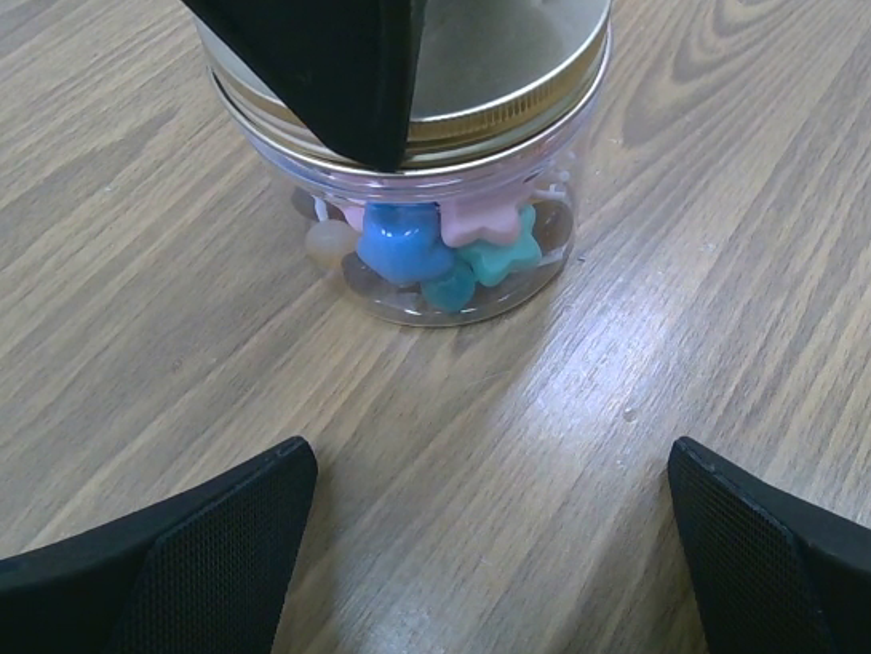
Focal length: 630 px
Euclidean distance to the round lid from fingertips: 8.6 centimetres
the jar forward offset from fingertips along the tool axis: 3.3 centimetres
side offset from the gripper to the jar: 1.0 centimetres left
